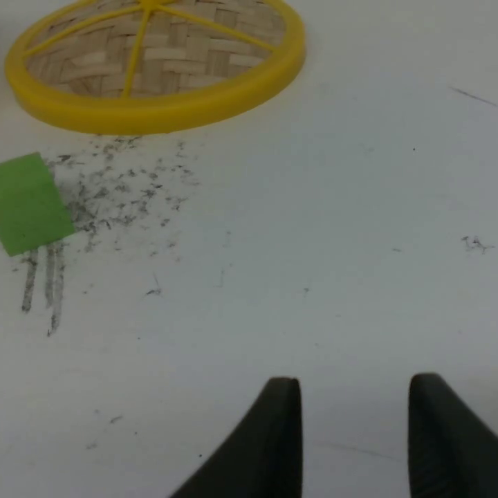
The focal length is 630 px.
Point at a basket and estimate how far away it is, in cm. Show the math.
Position in the image: (127, 66)
Edge pixels: (6, 67), (301, 67)
Size in pixels = 301 - 6 = 295 px
Physical size: about 21.2 cm
Distance from the camera = focal length * physical size / size in pixels = 630 * 21.2 / 295 = 45.3 cm
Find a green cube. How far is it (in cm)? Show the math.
Position in the image: (23, 205)
Edge pixels: (4, 162), (41, 245)
Size in pixels = sqrt((41 - 4)^2 + (245 - 162)^2) = 91 px
Physical size: about 4.6 cm
Distance from the camera = focal length * physical size / size in pixels = 630 * 4.6 / 91 = 31.8 cm
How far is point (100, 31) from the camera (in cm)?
45.2
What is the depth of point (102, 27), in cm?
45.6
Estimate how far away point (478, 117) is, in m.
0.414
